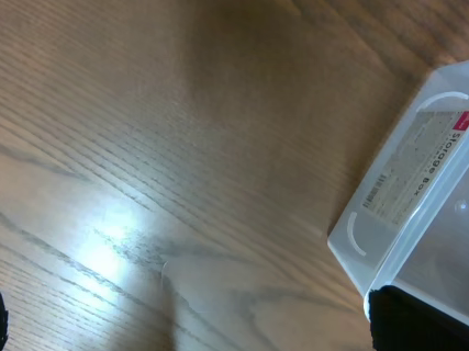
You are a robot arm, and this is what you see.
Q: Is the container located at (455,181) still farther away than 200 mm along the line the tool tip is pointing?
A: no
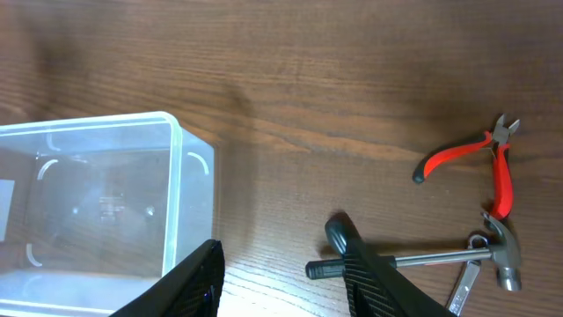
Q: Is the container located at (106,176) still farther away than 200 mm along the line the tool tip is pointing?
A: yes
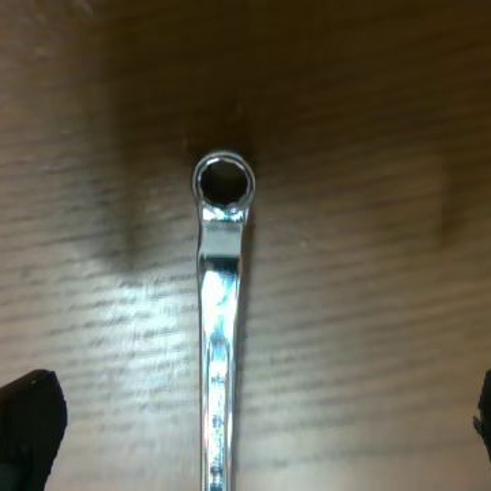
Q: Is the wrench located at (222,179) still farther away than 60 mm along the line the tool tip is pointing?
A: no
